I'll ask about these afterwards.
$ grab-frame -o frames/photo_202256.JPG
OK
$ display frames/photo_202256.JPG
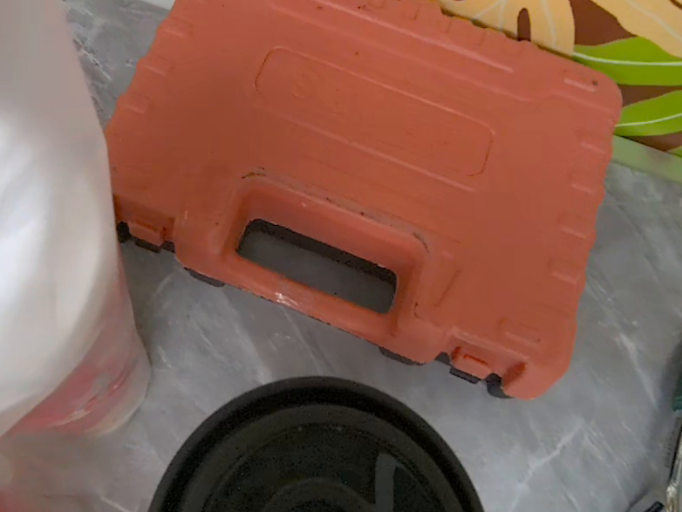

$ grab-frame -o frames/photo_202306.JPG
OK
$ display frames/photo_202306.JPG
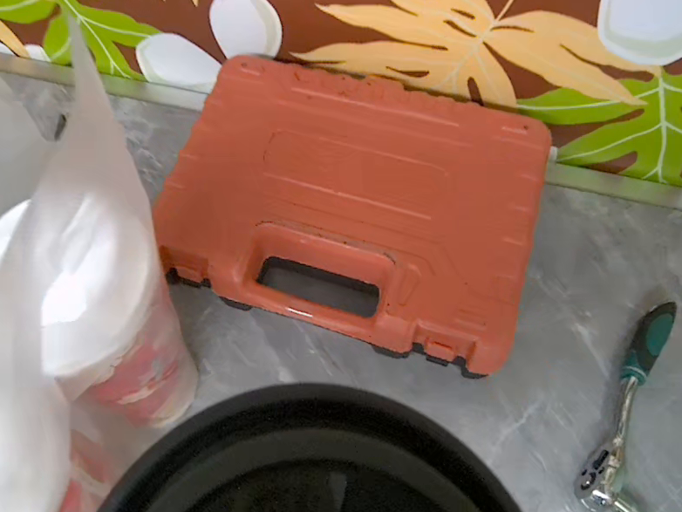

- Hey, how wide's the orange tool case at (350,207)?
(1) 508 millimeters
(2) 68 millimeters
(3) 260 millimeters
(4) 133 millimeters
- 3
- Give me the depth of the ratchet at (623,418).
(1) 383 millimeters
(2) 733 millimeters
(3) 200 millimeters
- 1
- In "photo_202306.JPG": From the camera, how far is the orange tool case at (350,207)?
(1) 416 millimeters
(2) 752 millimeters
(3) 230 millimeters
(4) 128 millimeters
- 1
